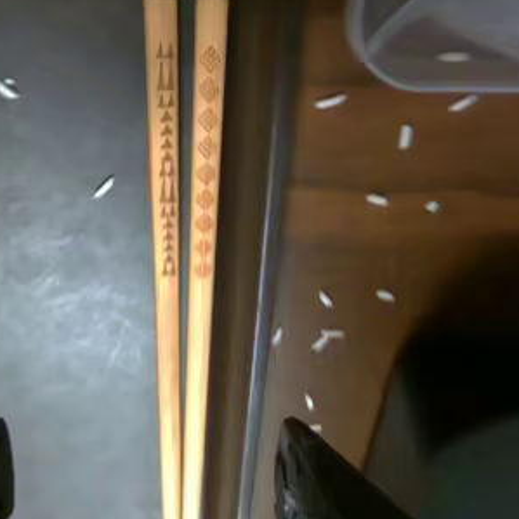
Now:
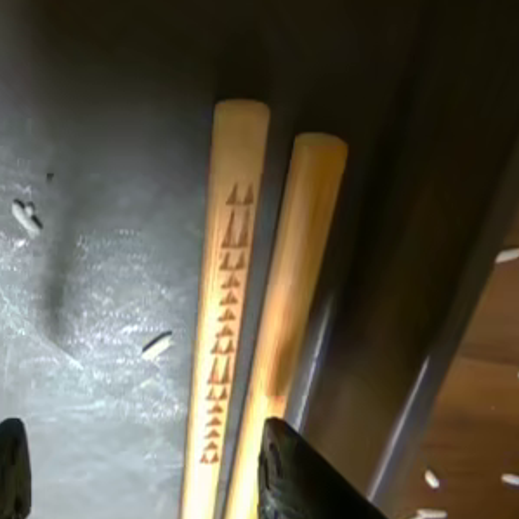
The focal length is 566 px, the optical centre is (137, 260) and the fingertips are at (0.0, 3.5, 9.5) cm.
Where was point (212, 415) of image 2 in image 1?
[166, 230]
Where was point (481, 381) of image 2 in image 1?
[338, 208]
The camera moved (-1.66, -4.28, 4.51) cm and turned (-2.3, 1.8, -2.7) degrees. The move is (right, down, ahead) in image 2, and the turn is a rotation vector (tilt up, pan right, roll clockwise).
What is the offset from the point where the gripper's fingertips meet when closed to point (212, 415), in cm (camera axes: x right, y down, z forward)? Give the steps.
In image 1: (166, 230)
Lens distortion: small
With the camera's turn undone = (166, 230) rotated by (2.3, -1.8, 2.7) degrees = (150, 208)
Parallax in y = 208 − 415 = -207 px
Pixels from centre = 208 − 260 = -52 px
Depth = (focal length × move down − pixels from centre × move ahead) ÷ parallax = (566 × (-4.28) − (-52) × 4.51) ÷ (-207) = (-2422.48 − (-234.52)) ÷ (-207) = -2187.96 ÷ (-207) = 10.6 cm
Right of the camera = (x − centre x) × depth ÷ focal length = (212 − 137) × 10.6 ÷ 566 = 1.4 cm
Down from the camera = (y − centre y) × depth ÷ focal length = (415 − 260) × 10.6 ÷ 566 = 2.9 cm
Offset = (right, down, depth) − fingertips = (1.4, 2.9, 10.6) − (0.0, 3.5, 9.5) = (1.4, -0.6, 1.1) cm
Between the fingers? maybe
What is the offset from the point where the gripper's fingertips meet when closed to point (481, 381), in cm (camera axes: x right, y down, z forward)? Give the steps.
In image 1: (338, 208)
Lens distortion: small
With the camera's turn undone = (338, 208) rotated by (2.3, -1.8, 2.7) degrees = (322, 195)
Parallax in y = 195 − 381 = -186 px
Pixels from centre = 195 − 260 = -65 px
Depth = (focal length × move down − pixels from centre × move ahead) ÷ parallax = (566 × (-4.28) − (-65) × 4.51) ÷ (-186) = (-2422.48 − (-293.15)) ÷ (-186) = -2129.33 ÷ (-186) = 11.4 cm
Right of the camera = (x − centre x) × depth ÷ focal length = (481 − 137) × 11.4 ÷ 566 = 6.9 cm
Down from the camera = (y − centre y) × depth ÷ focal length = (381 − 260) × 11.4 ÷ 566 = 2.4 cm
Offset = (right, down, depth) − fingertips = (6.9, 2.4, 11.4) − (0.0, 3.5, 9.5) = (6.9, -1.1, 1.9) cm
Between the fingers? no
